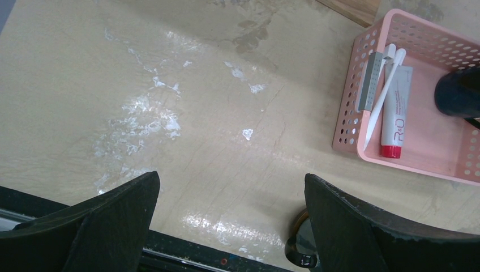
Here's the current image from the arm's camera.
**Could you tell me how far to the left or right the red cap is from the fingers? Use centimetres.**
right 25 centimetres

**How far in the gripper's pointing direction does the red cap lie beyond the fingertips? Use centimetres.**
17 centimetres

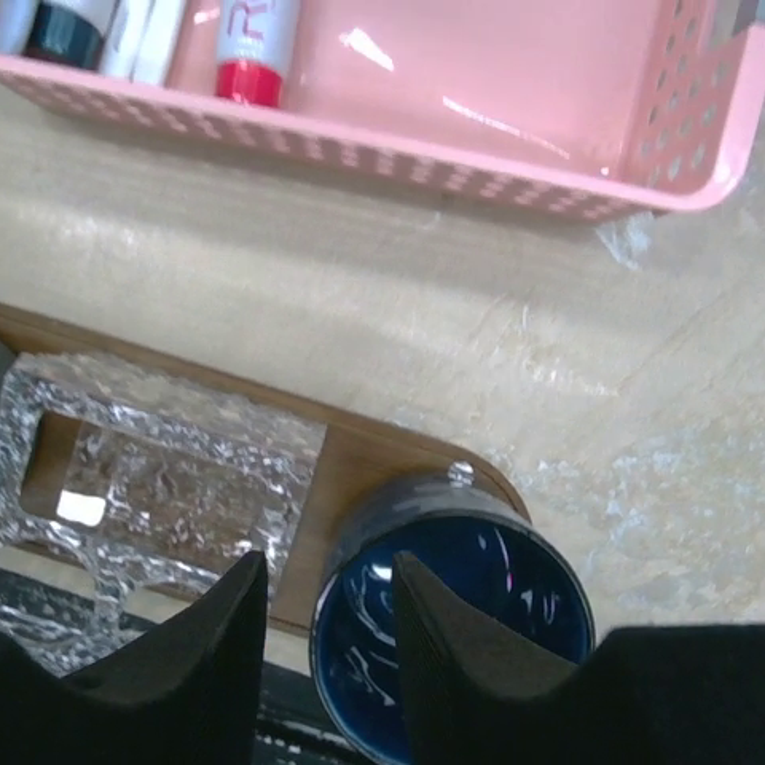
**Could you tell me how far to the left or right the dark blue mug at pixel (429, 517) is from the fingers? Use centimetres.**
right 3 centimetres

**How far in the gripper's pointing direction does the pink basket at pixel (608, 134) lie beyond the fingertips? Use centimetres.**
22 centimetres

